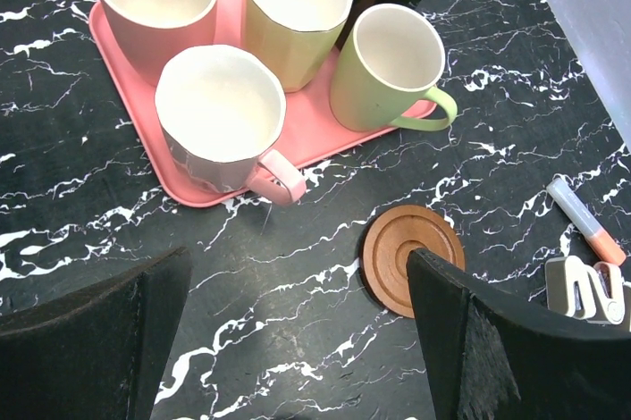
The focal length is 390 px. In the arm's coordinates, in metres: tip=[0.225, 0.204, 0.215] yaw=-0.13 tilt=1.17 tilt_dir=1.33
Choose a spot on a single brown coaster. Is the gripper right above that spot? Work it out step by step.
Single brown coaster: at (393, 255)
Spot straight below the gripper: (248, 293)
Gap right in the picture ≈ 0.136 m
Gap up in the picture ≈ 0.037 m
Picture right, in the arm's axes = (cos(yaw), sin(yaw)) = (cos(-0.13), sin(-0.13)) = (0.992, -0.130)
Picture up, in the arm's axes = (-sin(yaw), cos(yaw)) = (0.130, 0.992)
Move = gap right × picture right + gap up × picture up = 0.136 × (0.992, -0.130) + 0.037 × (0.130, 0.992) = (0.140, 0.019) m
Target = tip + move = (0.225, 0.204) + (0.140, 0.019) = (0.365, 0.223) m
Distance to move = √(0.140² + 0.019²) = 0.141 m
Lined up (within 0.02 m)? 0.141 ≥ 0.02, so no
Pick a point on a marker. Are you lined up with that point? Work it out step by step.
Marker: at (585, 222)
Spot straight below the gripper: (248, 293)
Gap right in the picture ≈ 0.376 m
Gap up in the picture ≈ 0.081 m
Picture right, in the arm's axes = (cos(yaw), sin(yaw)) = (cos(-0.13), sin(-0.13)) = (0.992, -0.130)
Picture up, in the arm's axes = (-sin(yaw), cos(yaw)) = (0.130, 0.992)
Move = gap right × picture right + gap up × picture up = 0.376 × (0.992, -0.130) + 0.081 × (0.130, 0.992) = (0.384, 0.031) m
Target = tip + move = (0.225, 0.204) + (0.384, 0.031) = (0.609, 0.235) m
Distance to move = √(0.384² + 0.031²) = 0.385 m
Lined up (within 0.02 m)? 0.385 ≥ 0.02, so no
